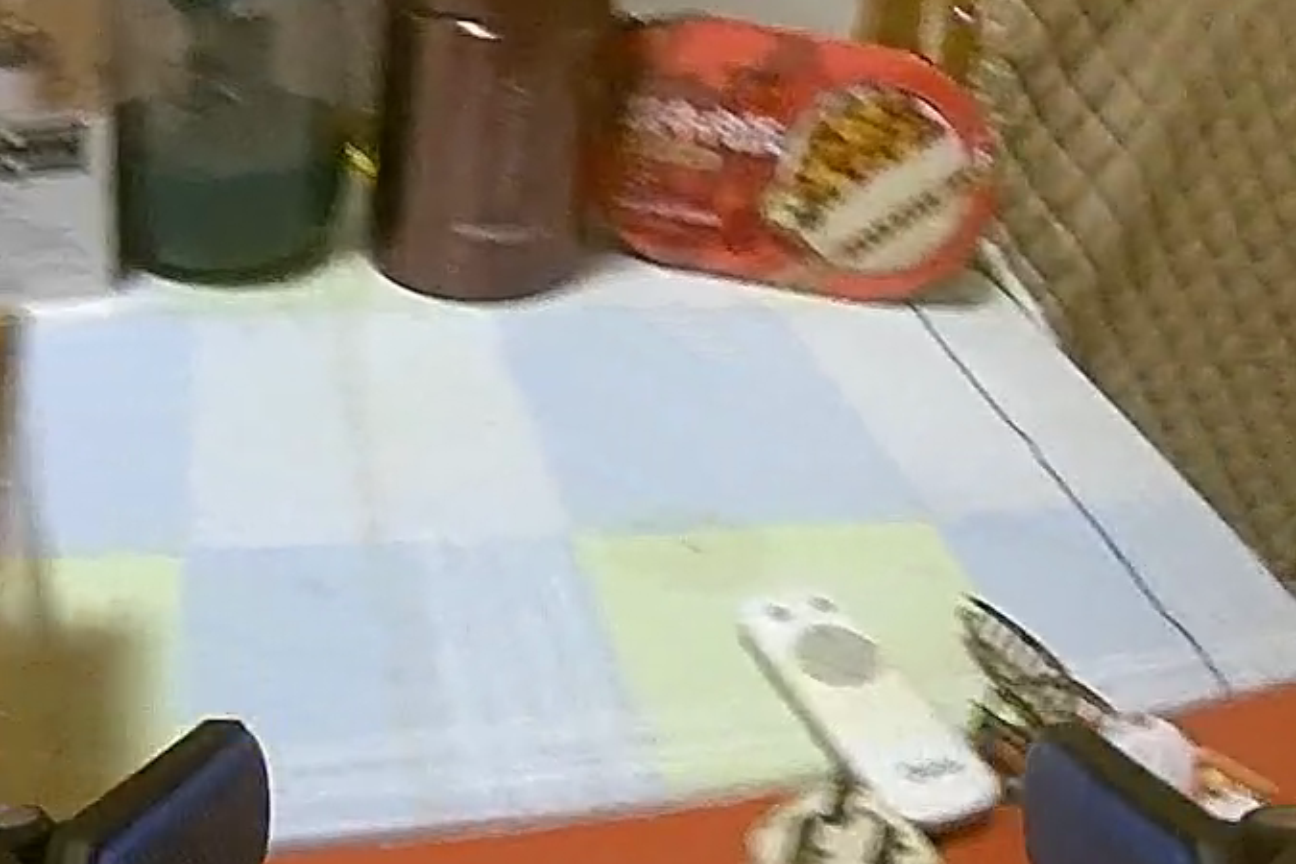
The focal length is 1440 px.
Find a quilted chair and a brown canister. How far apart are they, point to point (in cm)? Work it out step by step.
Quilted chair: pixel (1206, 156), depth ≈ 87.8 cm
Brown canister: pixel (496, 79), depth ≈ 64.4 cm
Gap in the image plane ≈ 43.3 cm
Depth gap = 87.8 - 64.4 = 23.4 cm
Distance = sqrt(gap in the image plane^2 + depth gap^2) = sqrt(43.3^2 + 23.4^2) = 49.2 cm
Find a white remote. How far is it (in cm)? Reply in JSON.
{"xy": [868, 703], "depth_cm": 46.4}
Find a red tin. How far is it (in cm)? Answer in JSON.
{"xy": [803, 156], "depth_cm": 72.3}
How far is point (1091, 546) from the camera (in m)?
0.585
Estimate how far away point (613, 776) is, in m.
0.440
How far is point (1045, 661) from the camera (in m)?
0.481
